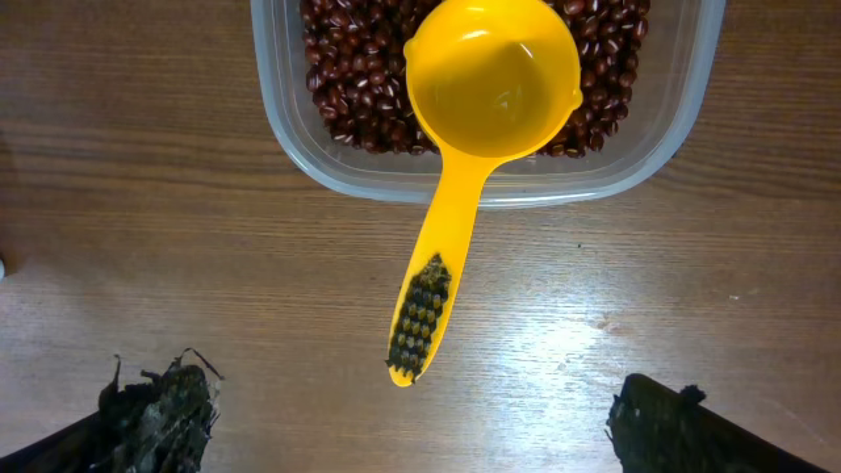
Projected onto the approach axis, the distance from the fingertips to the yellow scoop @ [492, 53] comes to 10.3 centimetres.
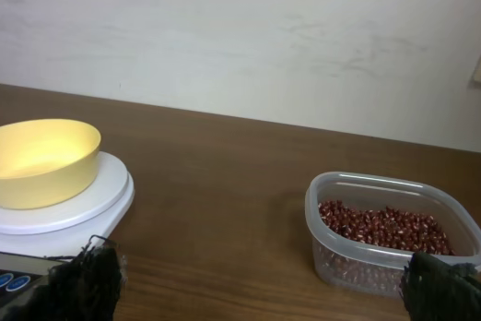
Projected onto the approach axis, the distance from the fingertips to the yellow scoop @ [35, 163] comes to 22.9 centimetres.
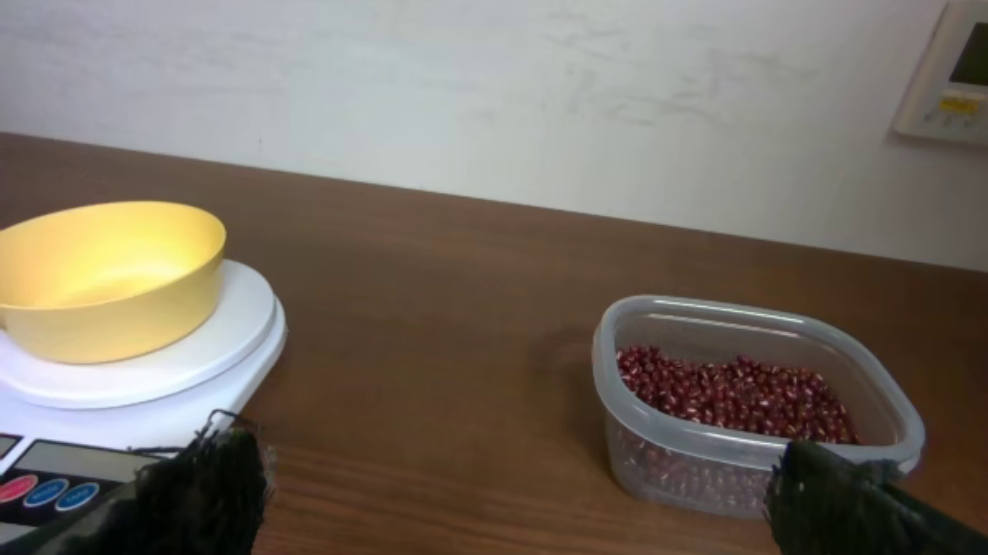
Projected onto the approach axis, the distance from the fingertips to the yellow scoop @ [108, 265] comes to 23.5 centimetres.
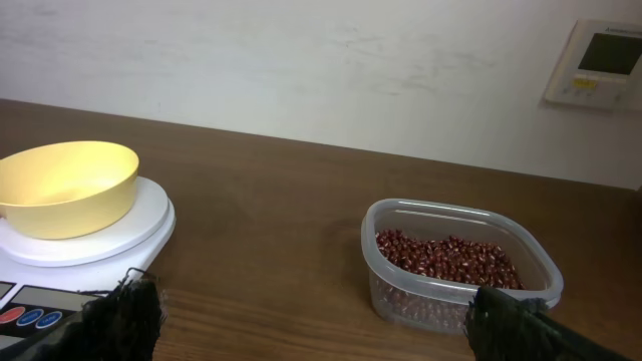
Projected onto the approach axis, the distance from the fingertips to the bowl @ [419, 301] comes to 12.5 centimetres.
